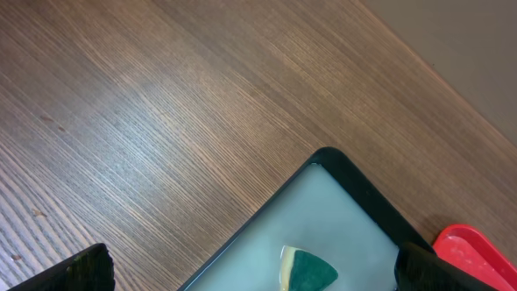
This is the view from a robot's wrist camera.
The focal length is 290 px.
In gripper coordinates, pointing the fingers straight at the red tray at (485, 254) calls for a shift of 29.9 cm right and 19.9 cm down.
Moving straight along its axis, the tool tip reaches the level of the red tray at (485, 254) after 20.2 cm.
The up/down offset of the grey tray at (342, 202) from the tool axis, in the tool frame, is 12.3 cm down.
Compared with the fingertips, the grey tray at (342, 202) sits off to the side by 10.4 cm right.
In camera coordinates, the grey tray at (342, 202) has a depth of 33.8 cm.
